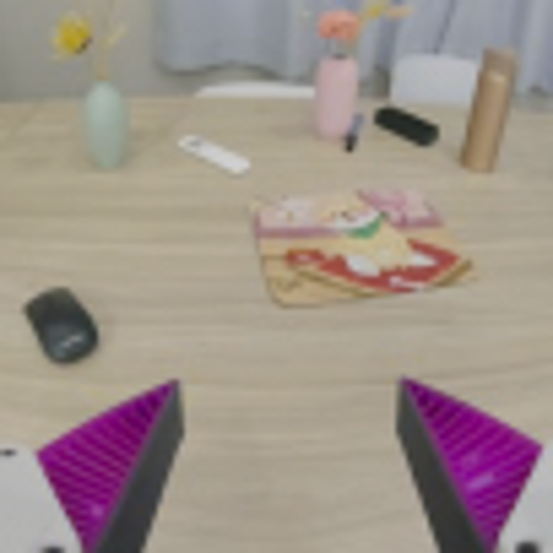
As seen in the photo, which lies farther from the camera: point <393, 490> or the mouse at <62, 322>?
The mouse at <62, 322>

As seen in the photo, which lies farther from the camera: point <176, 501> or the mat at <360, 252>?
The mat at <360, 252>

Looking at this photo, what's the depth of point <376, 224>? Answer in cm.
61.5 cm

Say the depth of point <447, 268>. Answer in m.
0.553 m

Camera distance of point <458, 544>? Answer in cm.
8.7 cm

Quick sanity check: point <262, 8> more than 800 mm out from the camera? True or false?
True

